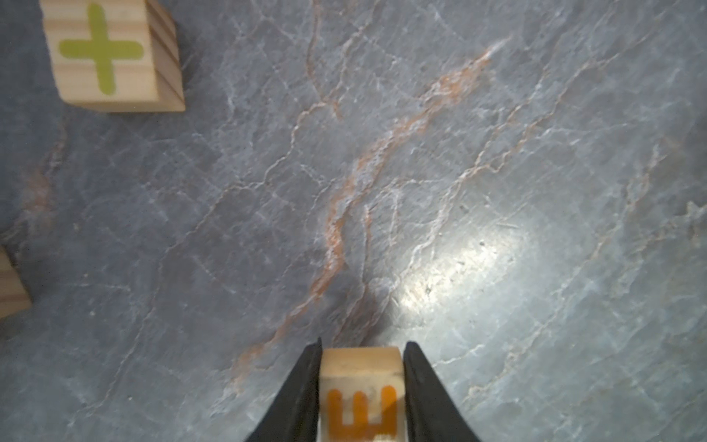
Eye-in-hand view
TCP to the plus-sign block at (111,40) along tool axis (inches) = 1.1
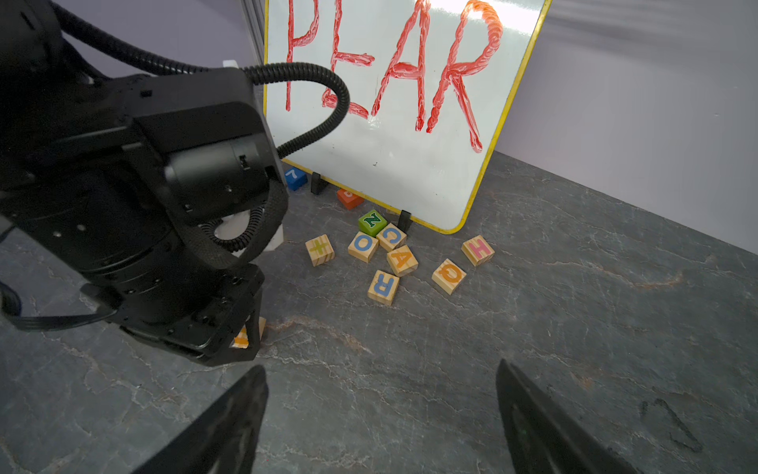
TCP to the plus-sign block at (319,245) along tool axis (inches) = 9.4
